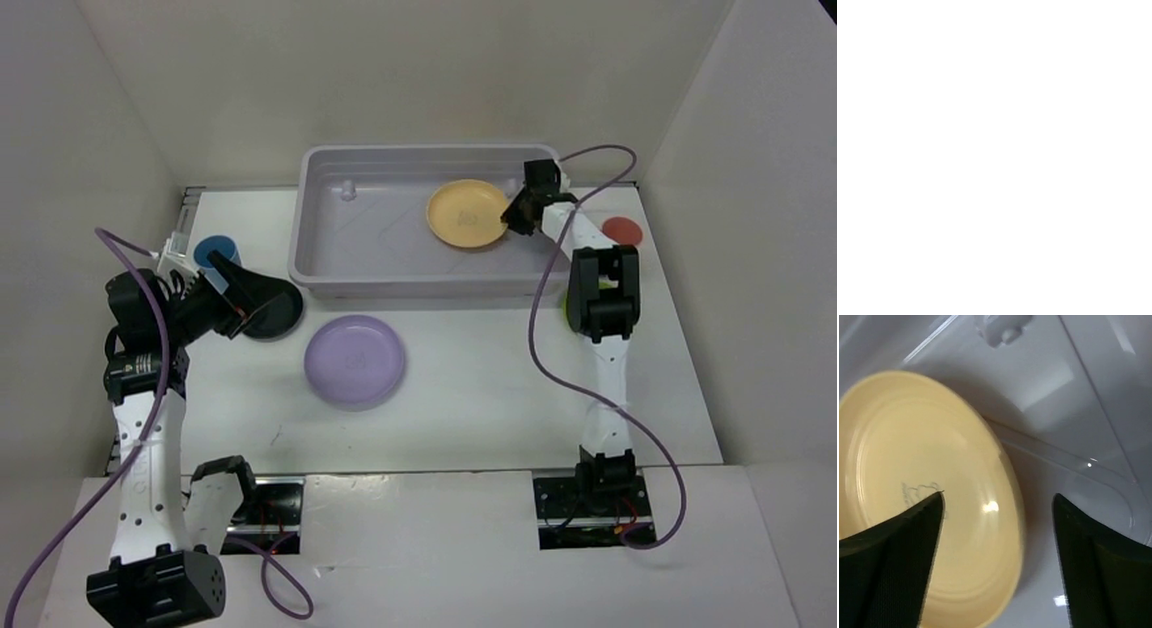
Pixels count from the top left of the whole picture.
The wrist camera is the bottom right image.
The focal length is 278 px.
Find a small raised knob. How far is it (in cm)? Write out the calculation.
Location: (1003, 320)
Edge pixels: (974, 322), (1029, 322)
Apparent span = 1029 - 974 = 55 px
Physical span ~ 3.5 cm
Distance from the camera = focal length * physical span / apparent span = 278 * 3.5 / 55 = 17.7 cm
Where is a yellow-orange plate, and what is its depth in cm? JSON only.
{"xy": [918, 488], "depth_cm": 21.7}
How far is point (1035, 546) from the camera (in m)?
0.186
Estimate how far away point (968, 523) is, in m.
0.199
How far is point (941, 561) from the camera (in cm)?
22.2
